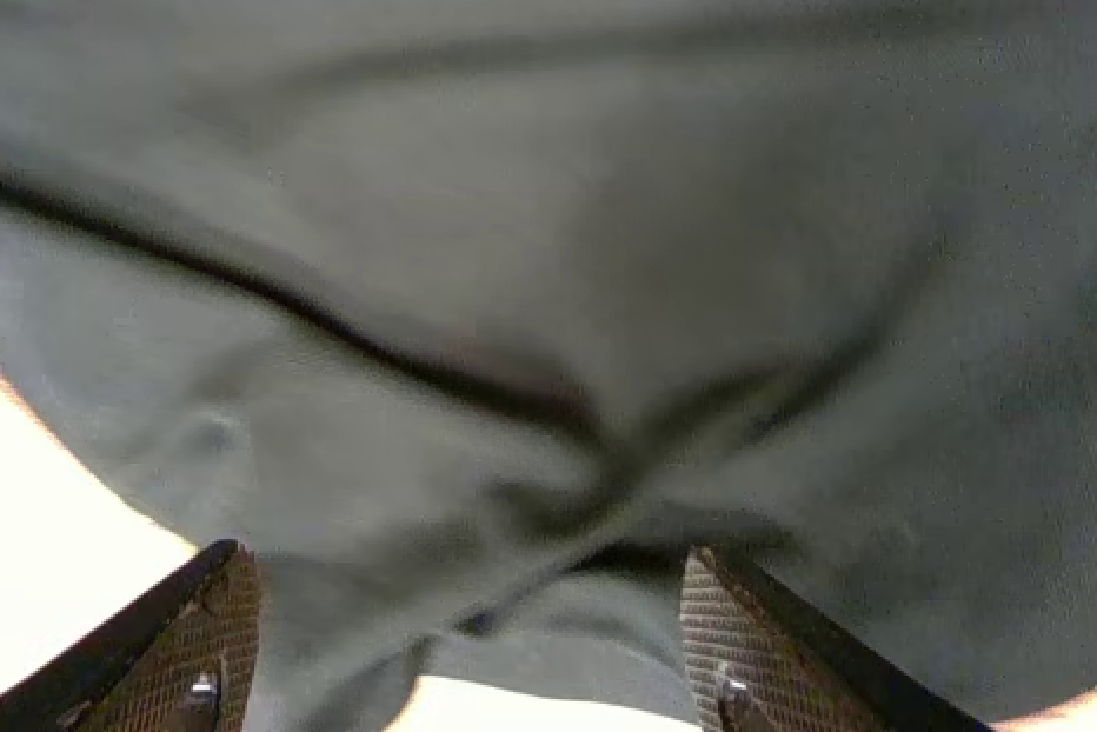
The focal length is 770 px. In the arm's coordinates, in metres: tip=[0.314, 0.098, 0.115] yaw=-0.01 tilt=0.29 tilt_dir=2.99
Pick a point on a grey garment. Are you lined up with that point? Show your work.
Grey garment: pixel (530, 234)
Where the gripper would land: (604, 265)
Error right in the picture ≈ -0.020 m
Error up in the picture ≈ 0.007 m
Picture right, in the arm's axes = (cos(yaw), sin(yaw)) = (cos(-0.01), sin(-0.01)) = (1.000, -0.010)
Picture up, in the arm's axes = (-sin(yaw), cos(yaw)) = (0.010, 1.000)
Move = error right * picture right + error up * picture up = -0.020 * (1.000, -0.010) + 0.007 * (0.010, 1.000) = (-0.020, 0.007) m
New position = tip + move = (0.314, 0.098) + (-0.020, 0.007) = (0.294, 0.105) m
Distance to move = sqrt((-0.020)^2 + 0.007^2) = 0.021 m
Lined up (within 0.02 m)? 0.021 >= 0.02, so no
